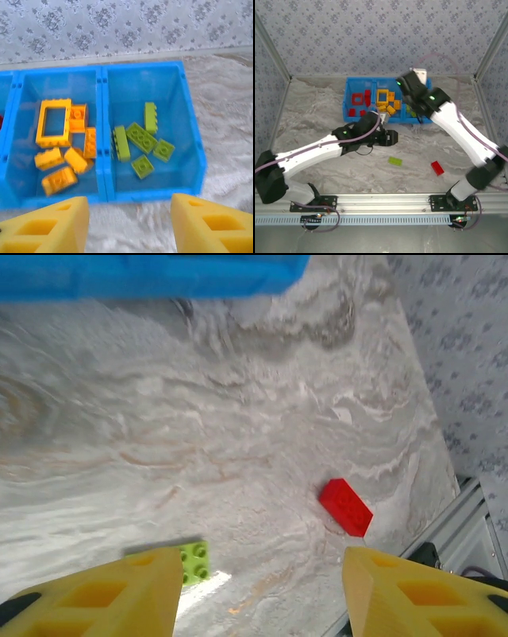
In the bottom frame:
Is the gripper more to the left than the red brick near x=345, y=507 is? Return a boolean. True
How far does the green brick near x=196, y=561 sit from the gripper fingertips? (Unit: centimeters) 17.1 centimeters.
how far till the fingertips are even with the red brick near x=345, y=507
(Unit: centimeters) 20.6 centimeters.
